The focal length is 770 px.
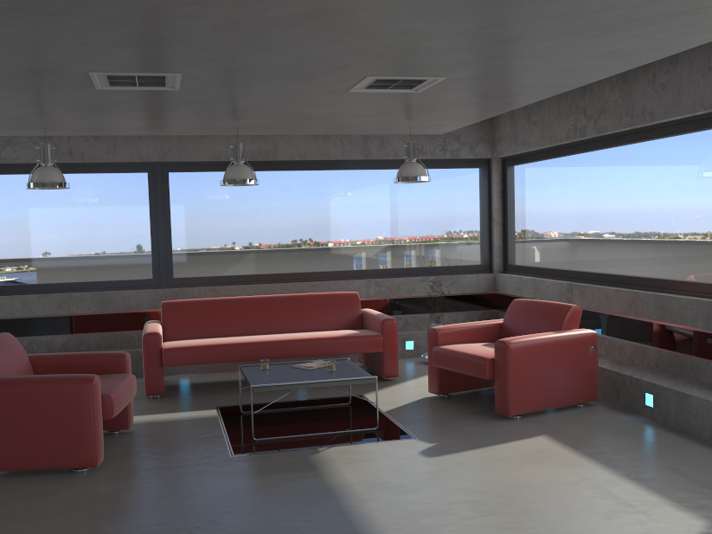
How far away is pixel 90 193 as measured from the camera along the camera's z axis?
890 cm

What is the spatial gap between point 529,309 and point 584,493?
2.81 m

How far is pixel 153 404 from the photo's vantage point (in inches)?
285

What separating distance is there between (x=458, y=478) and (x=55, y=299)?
18.6 feet

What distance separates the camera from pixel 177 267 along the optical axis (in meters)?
9.18

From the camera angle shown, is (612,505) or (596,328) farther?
(596,328)

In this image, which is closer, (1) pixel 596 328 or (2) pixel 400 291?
(1) pixel 596 328

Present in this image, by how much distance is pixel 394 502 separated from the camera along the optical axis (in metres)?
4.53

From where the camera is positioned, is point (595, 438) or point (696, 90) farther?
point (696, 90)

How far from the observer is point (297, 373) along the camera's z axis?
6.41 m

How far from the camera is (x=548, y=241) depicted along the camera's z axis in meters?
9.02

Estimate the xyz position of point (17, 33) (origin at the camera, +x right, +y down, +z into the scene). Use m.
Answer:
(-1.67, -1.15, 3.78)

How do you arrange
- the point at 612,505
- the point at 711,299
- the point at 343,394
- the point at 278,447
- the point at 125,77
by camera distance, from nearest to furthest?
the point at 612,505 → the point at 125,77 → the point at 278,447 → the point at 711,299 → the point at 343,394

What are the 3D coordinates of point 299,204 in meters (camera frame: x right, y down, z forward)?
(-0.70, -0.77, 9.52)

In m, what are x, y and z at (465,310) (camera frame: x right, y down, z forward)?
(1.41, 0.56, 9.96)

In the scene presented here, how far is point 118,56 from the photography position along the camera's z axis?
14.3 feet

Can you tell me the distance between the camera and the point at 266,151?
9240 millimetres

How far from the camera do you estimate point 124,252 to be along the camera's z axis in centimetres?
902

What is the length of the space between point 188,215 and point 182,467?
447 centimetres

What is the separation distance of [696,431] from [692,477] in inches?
39.8

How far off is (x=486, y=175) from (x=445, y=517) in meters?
6.45

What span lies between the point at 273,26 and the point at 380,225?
238 inches

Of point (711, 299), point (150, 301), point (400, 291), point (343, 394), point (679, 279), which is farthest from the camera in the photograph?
point (400, 291)
